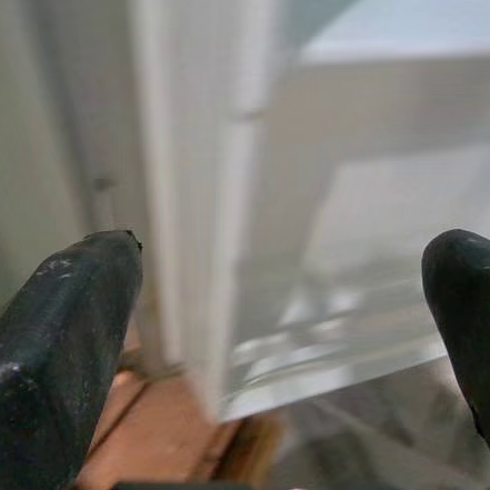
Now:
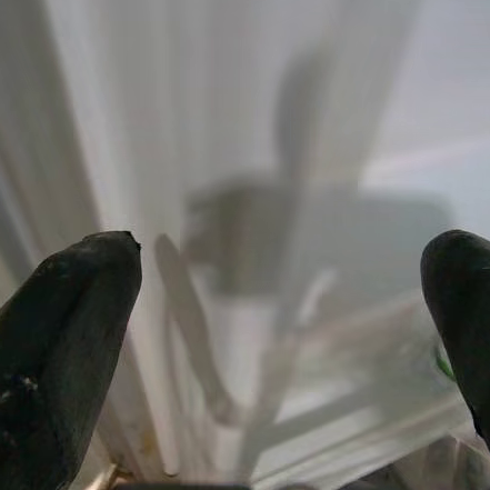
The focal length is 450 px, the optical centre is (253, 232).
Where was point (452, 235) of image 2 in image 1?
on the gripper
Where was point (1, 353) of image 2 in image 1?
on the gripper
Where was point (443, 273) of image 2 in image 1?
on the gripper
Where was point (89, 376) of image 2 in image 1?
on the gripper
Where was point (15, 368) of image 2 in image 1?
on the gripper
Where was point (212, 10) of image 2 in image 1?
out of view
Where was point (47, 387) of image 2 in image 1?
on the gripper
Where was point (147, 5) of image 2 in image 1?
out of view
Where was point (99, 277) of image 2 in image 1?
on the gripper
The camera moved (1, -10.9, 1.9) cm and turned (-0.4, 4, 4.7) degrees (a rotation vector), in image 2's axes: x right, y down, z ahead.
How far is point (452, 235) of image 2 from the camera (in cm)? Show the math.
In image 1: it moves with the camera, so can't triangulate
Estimated depth ≈ 9.9 cm
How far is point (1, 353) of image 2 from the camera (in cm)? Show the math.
In image 1: it moves with the camera, so can't triangulate
Estimated depth ≈ 6.0 cm
